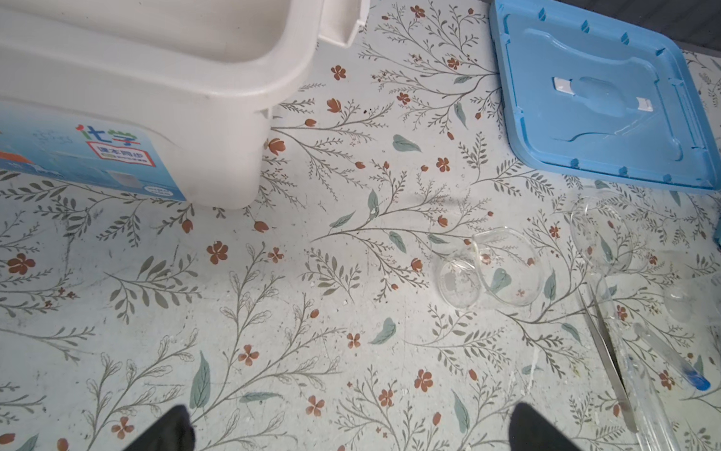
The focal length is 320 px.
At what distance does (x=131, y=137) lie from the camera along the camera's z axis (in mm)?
160

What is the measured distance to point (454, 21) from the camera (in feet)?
1.372

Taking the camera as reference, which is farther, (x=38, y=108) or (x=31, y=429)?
(x=31, y=429)

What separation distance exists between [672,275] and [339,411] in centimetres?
42.2

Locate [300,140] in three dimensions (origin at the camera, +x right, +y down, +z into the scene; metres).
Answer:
(-0.057, -0.075, 0.308)

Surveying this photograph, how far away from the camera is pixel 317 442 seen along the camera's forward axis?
0.767 feet

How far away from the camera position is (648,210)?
418 millimetres

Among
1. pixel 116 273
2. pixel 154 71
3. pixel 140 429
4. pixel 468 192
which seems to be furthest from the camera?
pixel 468 192

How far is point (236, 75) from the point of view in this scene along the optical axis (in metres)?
0.111

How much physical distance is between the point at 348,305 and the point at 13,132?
229mm

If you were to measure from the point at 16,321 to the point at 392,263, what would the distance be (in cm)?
27.6

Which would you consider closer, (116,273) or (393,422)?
(116,273)

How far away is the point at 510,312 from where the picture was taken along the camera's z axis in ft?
1.035

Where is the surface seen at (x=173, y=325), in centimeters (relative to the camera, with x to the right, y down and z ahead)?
(-13.8, 6.9, 23.0)

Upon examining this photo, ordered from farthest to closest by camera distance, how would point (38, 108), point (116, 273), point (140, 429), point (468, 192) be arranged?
point (468, 192)
point (116, 273)
point (140, 429)
point (38, 108)

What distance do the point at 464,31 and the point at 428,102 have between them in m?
0.123

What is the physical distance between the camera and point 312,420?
0.779 feet

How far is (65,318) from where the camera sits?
213 mm

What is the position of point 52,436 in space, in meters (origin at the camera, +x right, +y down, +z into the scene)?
(-0.196, 0.125, 0.192)

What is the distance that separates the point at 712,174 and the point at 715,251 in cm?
10.3

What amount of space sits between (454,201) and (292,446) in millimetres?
252

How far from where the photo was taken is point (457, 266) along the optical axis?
313 millimetres

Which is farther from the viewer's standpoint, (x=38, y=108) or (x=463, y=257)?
(x=463, y=257)
